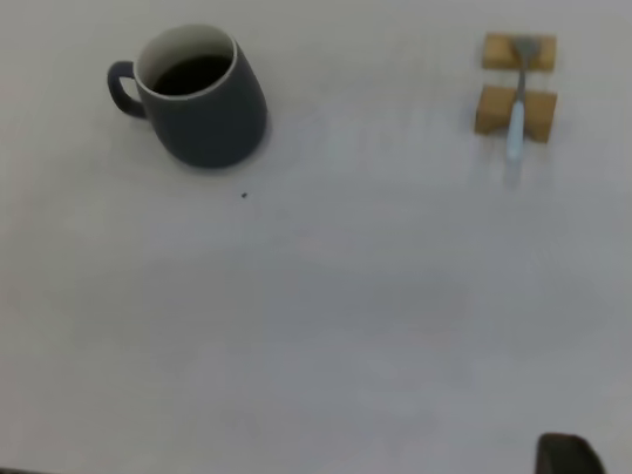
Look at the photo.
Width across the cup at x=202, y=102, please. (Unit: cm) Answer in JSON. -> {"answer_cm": 8.8}
